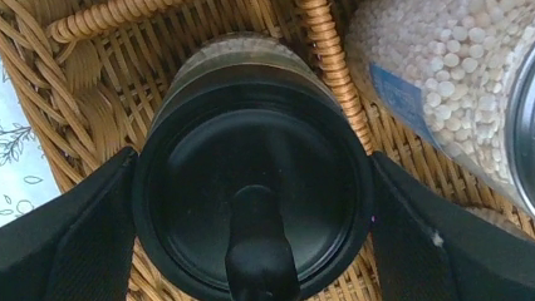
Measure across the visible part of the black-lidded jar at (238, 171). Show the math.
Actual size ~ 5.9 cm
Edges: (151, 128), (365, 235)
Apparent size = sqrt((365 - 151)**2 + (235 - 128)**2) = 239 px
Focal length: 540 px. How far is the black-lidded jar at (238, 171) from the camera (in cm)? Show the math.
Distance = focal length * actual size / apparent size = 540 * 5.9 / 239 = 13.3 cm
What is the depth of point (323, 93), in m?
0.140
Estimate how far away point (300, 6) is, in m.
0.193
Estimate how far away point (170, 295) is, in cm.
21.3
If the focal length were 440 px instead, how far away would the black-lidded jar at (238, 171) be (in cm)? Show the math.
Distance = focal length * actual size / apparent size = 440 * 5.9 / 239 = 10.9 cm
